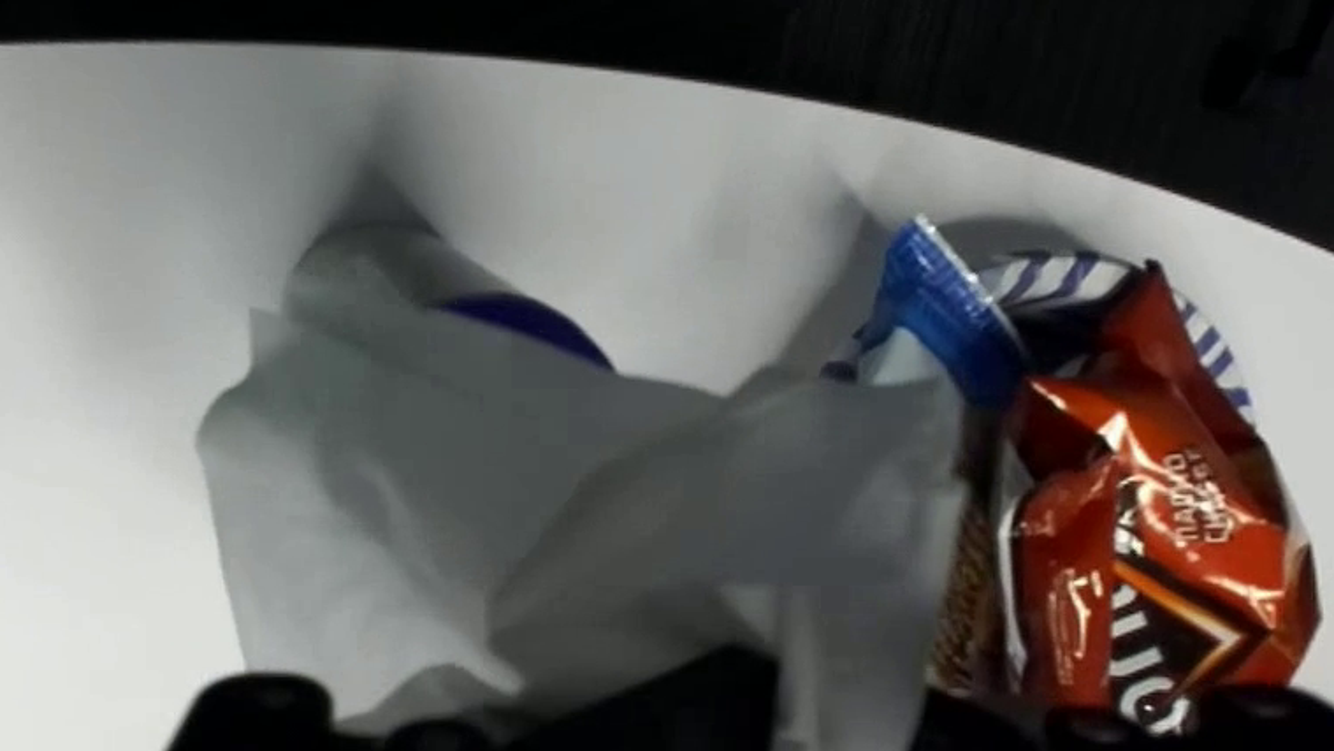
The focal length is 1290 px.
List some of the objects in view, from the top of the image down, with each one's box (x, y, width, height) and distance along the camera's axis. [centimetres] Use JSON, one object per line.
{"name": "blue snack wrapper", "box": [823, 216, 203, 192], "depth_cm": 30.9}
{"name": "red snack bag", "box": [1000, 266, 320, 469], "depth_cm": 30.4}

